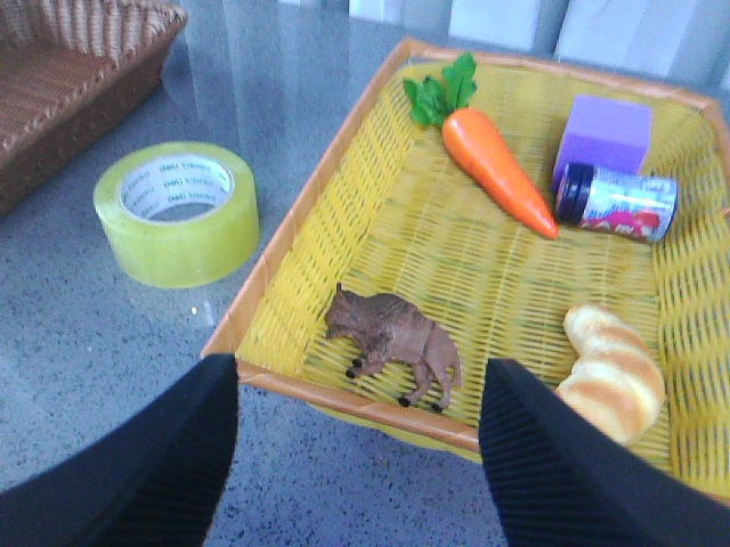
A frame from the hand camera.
1. I'm curious how wide the tape is. Use cm.
about 10 cm
